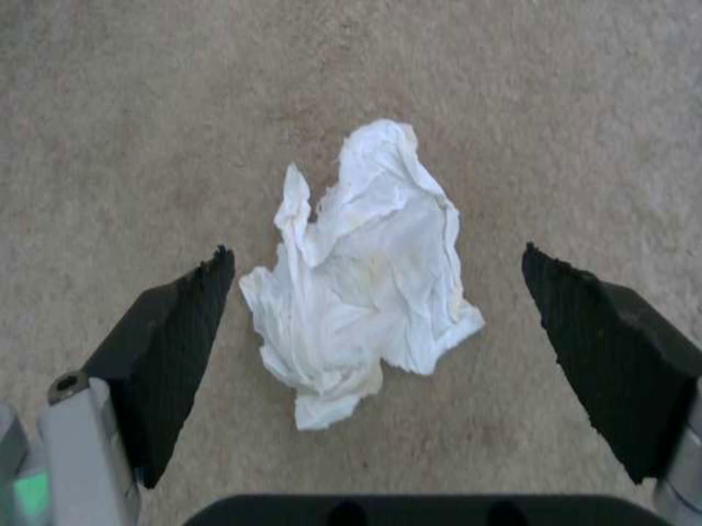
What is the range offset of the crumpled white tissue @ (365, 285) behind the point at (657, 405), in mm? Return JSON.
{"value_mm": 94}
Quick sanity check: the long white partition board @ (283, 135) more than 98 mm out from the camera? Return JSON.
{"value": null}
